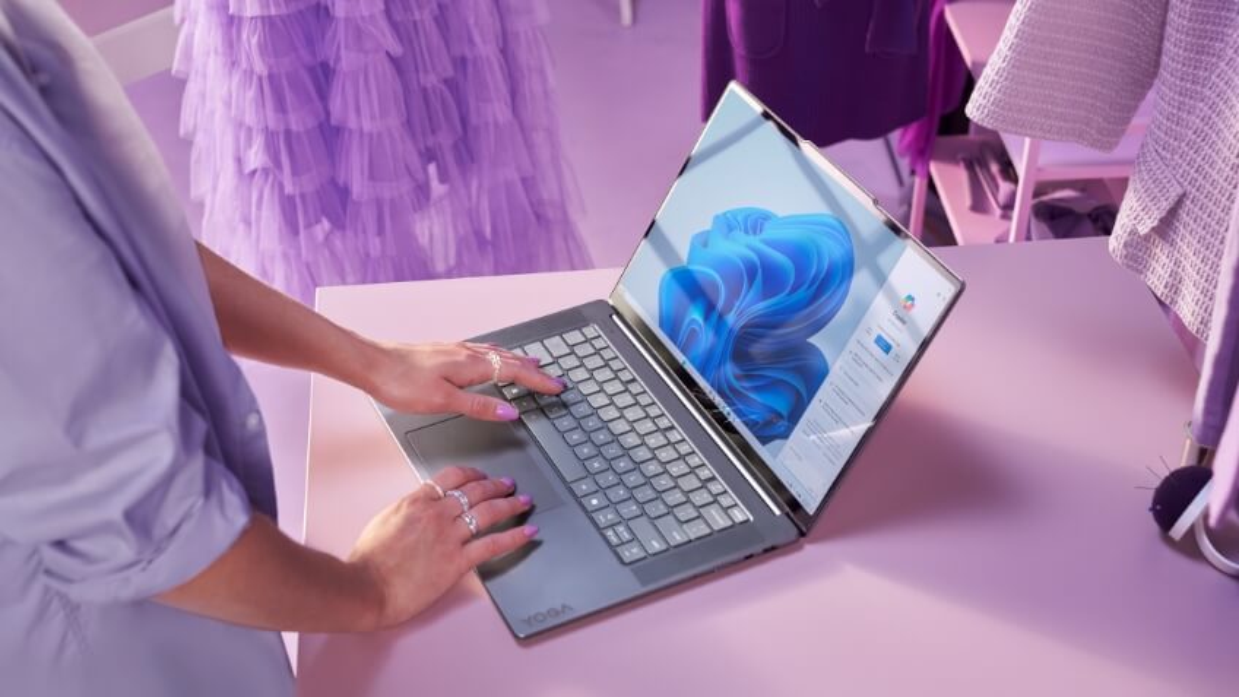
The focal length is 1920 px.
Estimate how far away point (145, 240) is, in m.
1.179
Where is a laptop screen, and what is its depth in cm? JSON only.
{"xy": [783, 295], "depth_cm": 143.0}
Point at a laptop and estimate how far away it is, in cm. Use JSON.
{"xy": [702, 377], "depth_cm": 147.5}
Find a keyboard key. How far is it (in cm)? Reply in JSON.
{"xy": [554, 446], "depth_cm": 145.2}
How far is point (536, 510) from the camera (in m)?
1.402
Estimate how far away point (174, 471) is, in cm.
115.2
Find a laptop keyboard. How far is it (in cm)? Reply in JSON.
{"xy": [621, 450], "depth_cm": 144.1}
